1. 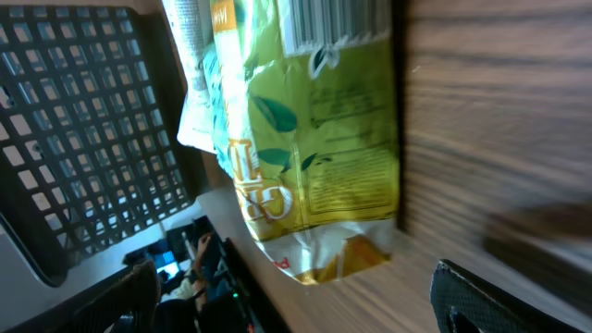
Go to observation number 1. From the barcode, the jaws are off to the left as seen in the photo.
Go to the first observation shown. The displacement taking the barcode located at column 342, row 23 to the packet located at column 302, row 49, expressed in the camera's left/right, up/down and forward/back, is 0.011 m left, 0.007 m down and 0.002 m forward.
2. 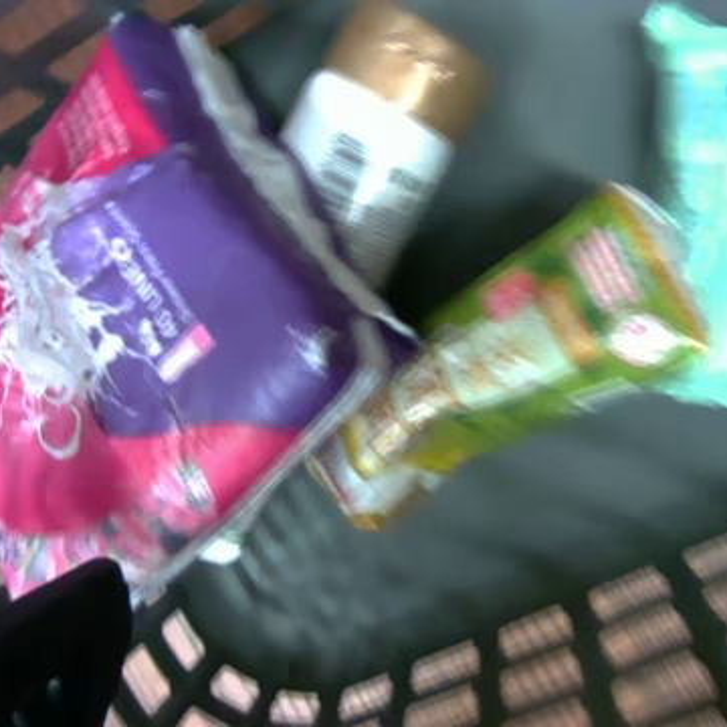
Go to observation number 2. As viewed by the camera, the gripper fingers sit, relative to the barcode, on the right.
